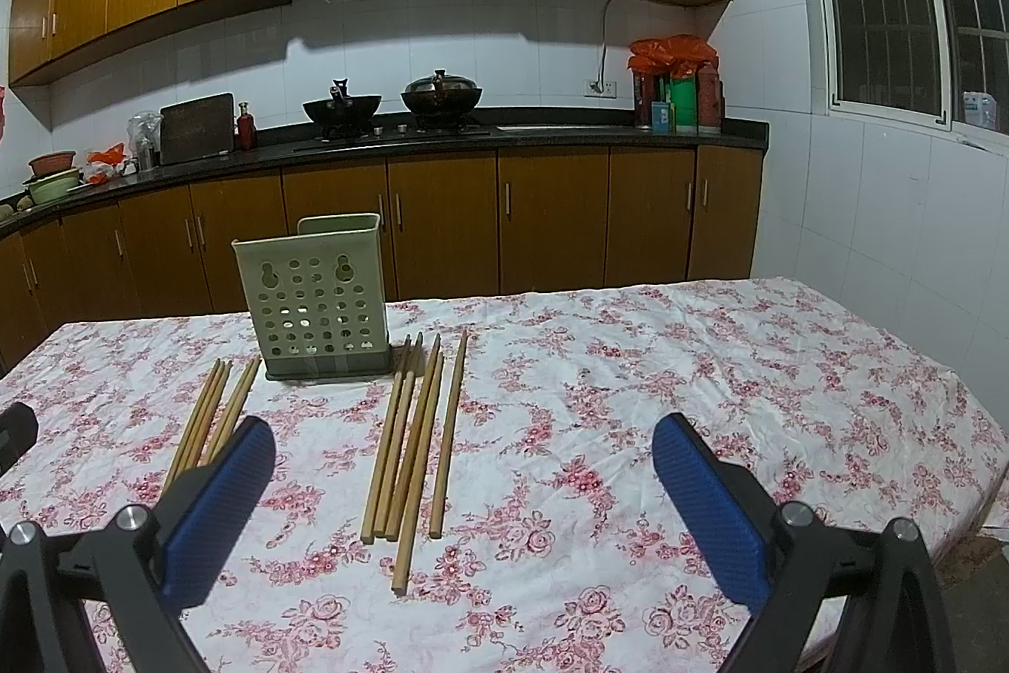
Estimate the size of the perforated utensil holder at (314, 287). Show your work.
Real size: about 15.8 cm
Edge pixels: (304, 218), (317, 378)
Size in pixels = sqrt((317 - 304)^2 + (378 - 218)^2) = 161 px
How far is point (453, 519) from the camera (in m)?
0.267
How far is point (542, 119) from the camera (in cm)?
202.2
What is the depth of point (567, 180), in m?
1.586
